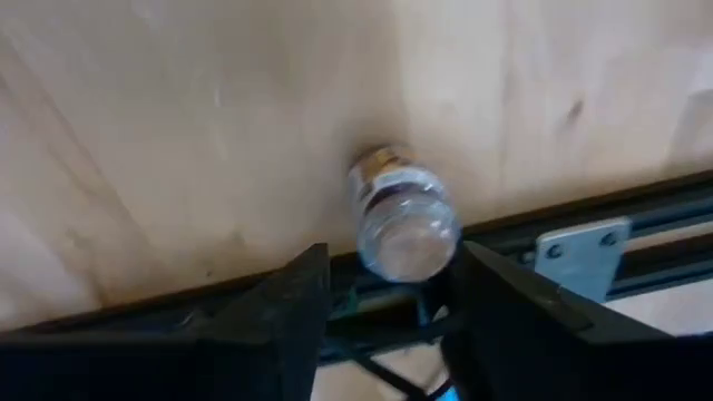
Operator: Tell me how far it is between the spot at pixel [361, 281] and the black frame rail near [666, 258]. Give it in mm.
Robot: About 191 mm.
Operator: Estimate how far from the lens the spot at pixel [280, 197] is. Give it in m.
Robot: About 0.178 m.
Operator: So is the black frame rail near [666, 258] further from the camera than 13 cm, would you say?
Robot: Yes.
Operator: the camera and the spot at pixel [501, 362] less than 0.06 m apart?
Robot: No.
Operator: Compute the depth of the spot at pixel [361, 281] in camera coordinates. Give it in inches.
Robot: About 7.6 in.
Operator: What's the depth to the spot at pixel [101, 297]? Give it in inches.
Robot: About 7.9 in.
